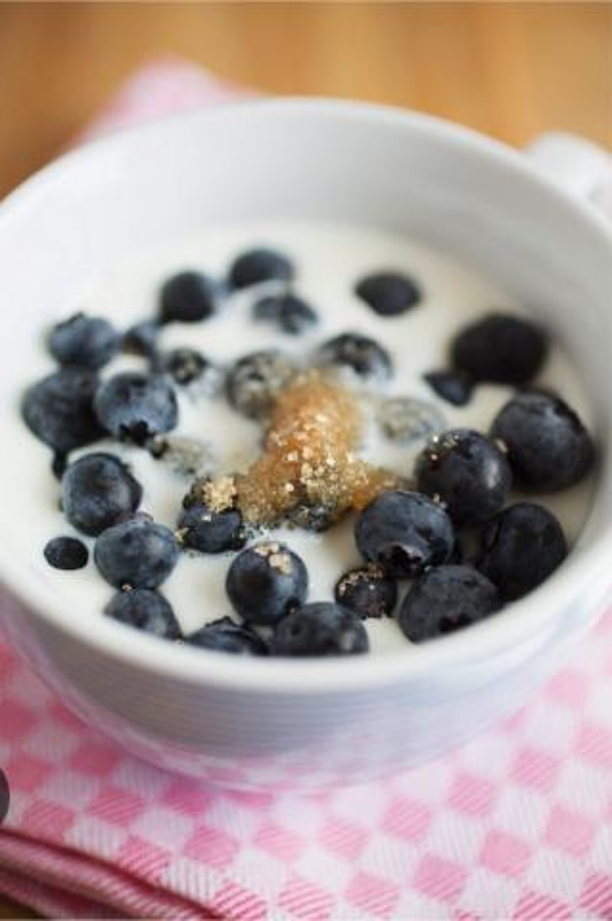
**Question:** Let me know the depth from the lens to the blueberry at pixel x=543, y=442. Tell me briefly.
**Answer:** I'd say 29.0 cm.

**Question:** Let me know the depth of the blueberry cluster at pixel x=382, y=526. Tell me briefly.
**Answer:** I'd say 27.4 cm.

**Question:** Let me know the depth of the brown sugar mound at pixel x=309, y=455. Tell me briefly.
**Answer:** I'd say 28.3 cm.

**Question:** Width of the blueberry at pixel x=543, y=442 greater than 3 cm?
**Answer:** Nope

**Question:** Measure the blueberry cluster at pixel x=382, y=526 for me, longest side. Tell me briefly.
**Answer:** Around 8.3 cm, longest side.

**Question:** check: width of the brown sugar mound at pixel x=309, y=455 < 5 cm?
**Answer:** Yep

